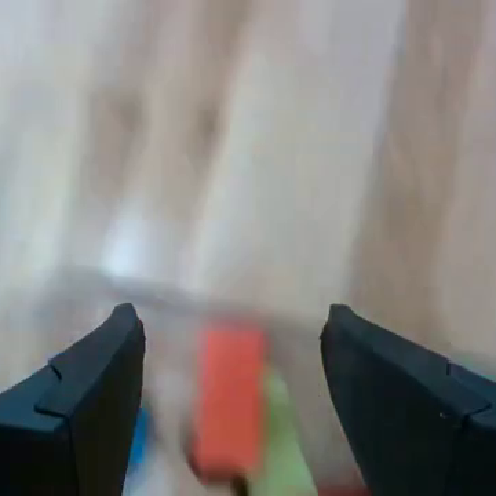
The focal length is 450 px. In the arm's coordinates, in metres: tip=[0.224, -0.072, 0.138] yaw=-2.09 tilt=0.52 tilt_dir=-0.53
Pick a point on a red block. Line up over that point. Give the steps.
Red block: pixel (226, 400)
Going straight down, the gripper lands at: (209, 330)
Offset right in the picture ~ 0.006 m
Offset up in the picture ~ -0.033 m
Picture right, in the arm's axes = (cos(yaw), sin(yaw)) = (cos(-2.09), sin(-2.09)) = (-0.496, -0.868)
Picture up, in the arm's axes = (-sin(yaw), cos(yaw)) = (0.868, -0.496)
Move = offset right * picture right + offset up * picture up = 0.006 * (-0.496, -0.868) + (-0.033) * (0.868, -0.496) = (-0.032, 0.011) m
Target = tip + move = (0.224, -0.072) + (-0.032, 0.011) = (0.192, -0.061) m
Length of the move = sqrt((-0.032)**2 + 0.011**2) = 0.034 m
Already lined up (within 0.02 m)? 0.034 >= 0.02, so no
